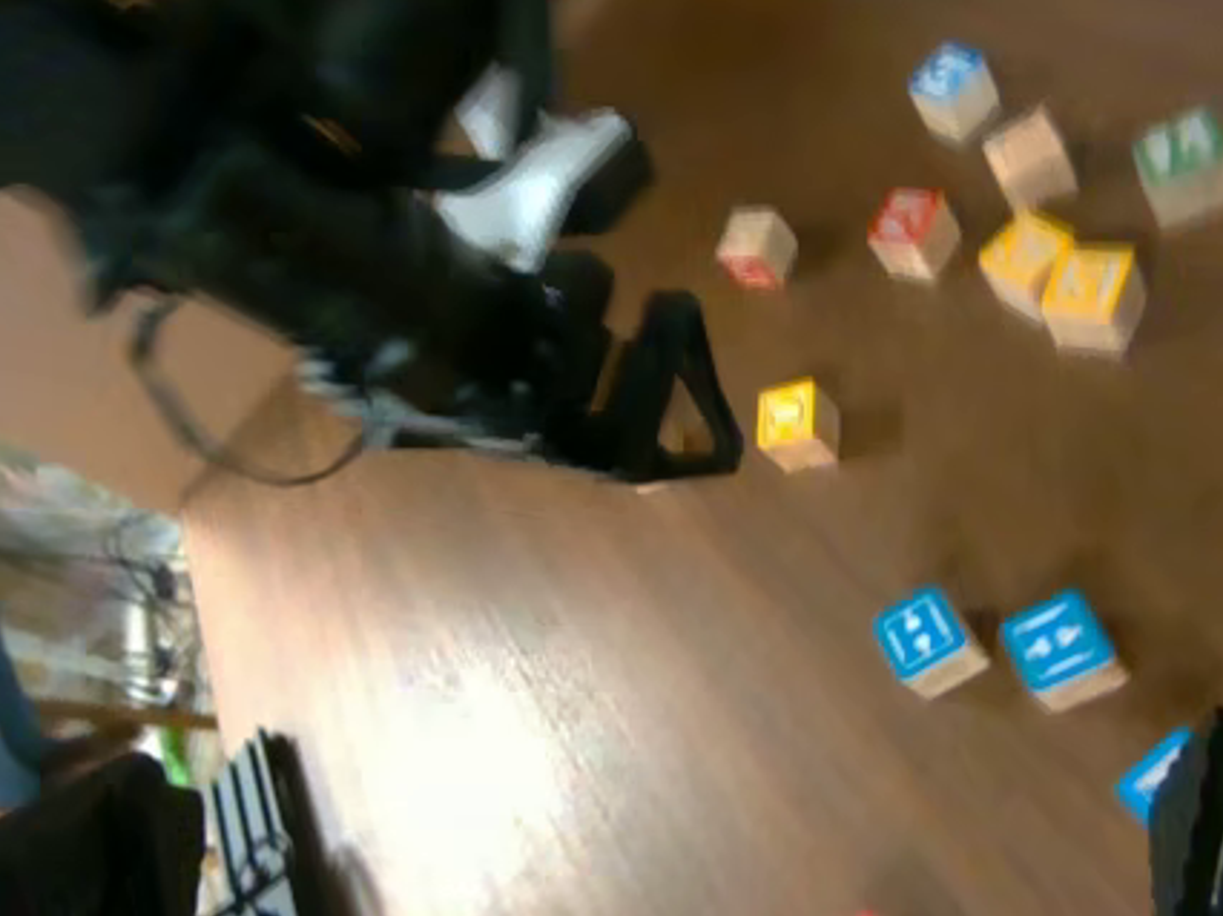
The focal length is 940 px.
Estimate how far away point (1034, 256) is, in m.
0.416
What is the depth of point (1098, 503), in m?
0.383
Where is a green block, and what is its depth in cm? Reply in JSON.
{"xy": [1184, 147], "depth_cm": 39.5}
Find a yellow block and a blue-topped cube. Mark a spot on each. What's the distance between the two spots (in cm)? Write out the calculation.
Yellow block: pixel (1092, 271), depth ≈ 39.6 cm
Blue-topped cube: pixel (928, 644), depth ≈ 36.8 cm
Gap across the image ≈ 17.3 cm
Depth gap = 39.6 - 36.8 = 2.8 cm
Distance = √(gap across the image² + depth gap²) = √(17.3² + 2.8²) = 17.5 cm
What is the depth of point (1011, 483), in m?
0.409
